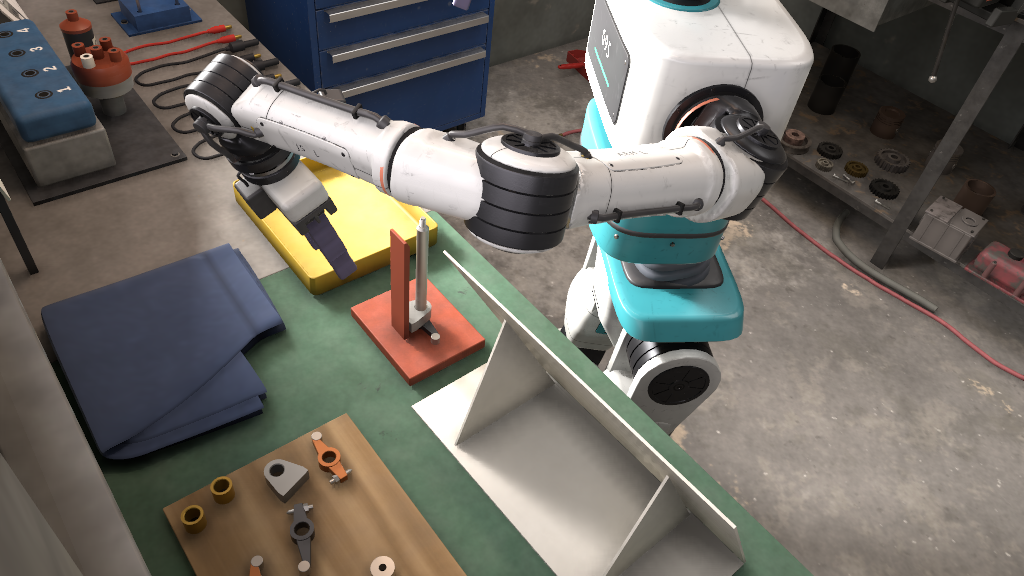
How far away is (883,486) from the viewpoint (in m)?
2.025

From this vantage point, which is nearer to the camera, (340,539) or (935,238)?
(340,539)

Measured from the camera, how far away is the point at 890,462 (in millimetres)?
2083

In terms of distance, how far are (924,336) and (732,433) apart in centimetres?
83.8

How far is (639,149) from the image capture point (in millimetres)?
716

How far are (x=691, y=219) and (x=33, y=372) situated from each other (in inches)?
23.31

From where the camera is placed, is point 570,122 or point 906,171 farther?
point 570,122

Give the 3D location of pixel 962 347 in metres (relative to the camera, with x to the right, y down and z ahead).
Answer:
(1.441, 0.190, 2.430)

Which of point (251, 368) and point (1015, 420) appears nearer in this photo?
point (251, 368)

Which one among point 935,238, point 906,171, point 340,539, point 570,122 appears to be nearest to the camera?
point 340,539

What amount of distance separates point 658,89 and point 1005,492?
6.052 ft

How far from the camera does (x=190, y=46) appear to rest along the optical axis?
1.622 meters

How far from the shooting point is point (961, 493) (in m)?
2.035

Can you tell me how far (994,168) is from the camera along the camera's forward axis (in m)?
2.854

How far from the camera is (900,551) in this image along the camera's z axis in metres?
1.894

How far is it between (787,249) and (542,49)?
1.533 metres

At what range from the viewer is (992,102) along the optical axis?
9.940 feet

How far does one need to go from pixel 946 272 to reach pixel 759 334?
84.8 cm

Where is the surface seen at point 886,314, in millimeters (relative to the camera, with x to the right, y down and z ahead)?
(1234, 87, 2503)

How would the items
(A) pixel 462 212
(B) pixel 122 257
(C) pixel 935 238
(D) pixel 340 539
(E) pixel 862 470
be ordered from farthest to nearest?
(C) pixel 935 238 → (E) pixel 862 470 → (B) pixel 122 257 → (D) pixel 340 539 → (A) pixel 462 212

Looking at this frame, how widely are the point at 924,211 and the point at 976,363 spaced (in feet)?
1.805

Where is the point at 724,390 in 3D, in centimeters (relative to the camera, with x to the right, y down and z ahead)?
(61.7, 29.7, 220.4)

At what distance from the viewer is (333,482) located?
2.998 feet
